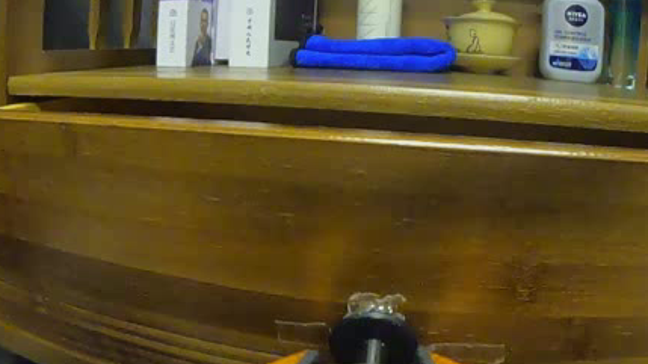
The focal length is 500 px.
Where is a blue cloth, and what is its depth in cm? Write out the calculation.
Location: (410, 56)
Endpoints: (296, 51), (453, 56)
Size in the image = √((453 − 296)² + (56 − 51)²) = 157 px
Real size ≈ 13.1 cm
Distance = focal length × real size ÷ size in the image = 500 × 13.1 ÷ 157 = 41.7 cm
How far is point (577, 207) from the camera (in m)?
0.15
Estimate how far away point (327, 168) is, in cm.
14.9
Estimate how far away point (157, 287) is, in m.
0.17
